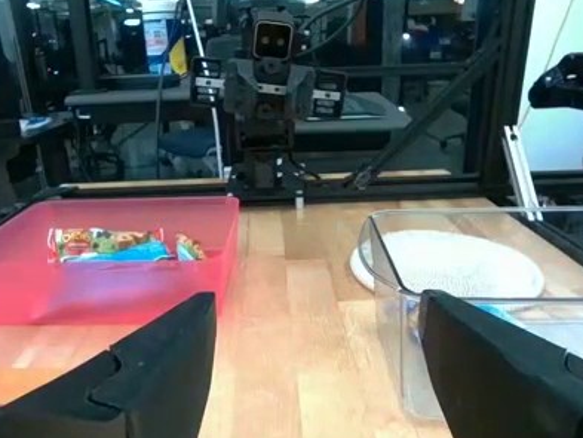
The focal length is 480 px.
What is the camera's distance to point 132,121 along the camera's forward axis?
108.4cm

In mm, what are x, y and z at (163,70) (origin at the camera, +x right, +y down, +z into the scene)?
(-376, -435, 1398)

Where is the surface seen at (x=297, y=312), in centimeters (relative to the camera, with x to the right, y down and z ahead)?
(0.5, 9.0, 46.0)

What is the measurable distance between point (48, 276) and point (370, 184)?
544 millimetres

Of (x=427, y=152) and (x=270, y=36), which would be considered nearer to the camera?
(x=270, y=36)

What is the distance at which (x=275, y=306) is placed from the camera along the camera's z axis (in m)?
0.47

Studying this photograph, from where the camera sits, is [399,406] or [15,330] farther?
[15,330]

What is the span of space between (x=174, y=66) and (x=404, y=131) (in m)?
0.87

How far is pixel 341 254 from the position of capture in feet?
1.93

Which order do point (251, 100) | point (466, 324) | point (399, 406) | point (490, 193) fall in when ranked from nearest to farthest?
1. point (466, 324)
2. point (399, 406)
3. point (251, 100)
4. point (490, 193)

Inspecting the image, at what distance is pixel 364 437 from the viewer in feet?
1.01

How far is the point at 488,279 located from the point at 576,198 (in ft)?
1.33

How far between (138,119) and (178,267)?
761mm

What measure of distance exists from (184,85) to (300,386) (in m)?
0.95

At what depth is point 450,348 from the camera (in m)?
0.09

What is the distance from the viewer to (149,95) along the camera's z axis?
3.570ft

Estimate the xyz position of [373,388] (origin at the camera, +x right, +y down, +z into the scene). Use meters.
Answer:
(0.060, 0.125, 0.355)

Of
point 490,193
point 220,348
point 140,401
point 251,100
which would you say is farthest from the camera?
point 490,193

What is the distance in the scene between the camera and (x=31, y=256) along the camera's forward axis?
0.52 metres

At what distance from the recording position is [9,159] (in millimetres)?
2067

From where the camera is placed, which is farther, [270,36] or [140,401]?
[270,36]

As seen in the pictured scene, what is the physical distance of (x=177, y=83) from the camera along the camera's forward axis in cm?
117.1

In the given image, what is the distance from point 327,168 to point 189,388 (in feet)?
2.65
